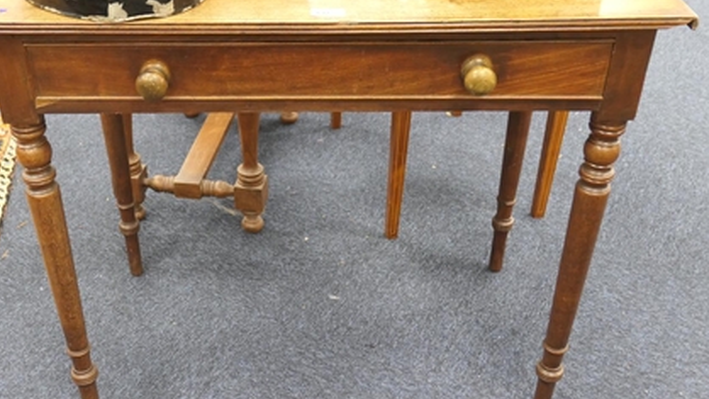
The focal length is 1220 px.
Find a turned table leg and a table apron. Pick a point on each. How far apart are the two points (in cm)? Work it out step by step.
Turned table leg: pixel (56, 258), depth ≈ 178.6 cm
Table apron: pixel (314, 75), depth ≈ 159.1 cm
Difference across the image ≈ 44.8 cm
Depth difference = 178.6 - 159.1 = 19.5 cm
Straight-line distance = sqrt(difference across the image^2 + depth difference^2) = sqrt(44.8^2 + 19.5^2) = 48.9 cm
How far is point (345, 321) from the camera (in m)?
2.215
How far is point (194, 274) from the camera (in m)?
2.345
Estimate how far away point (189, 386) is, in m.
2.073
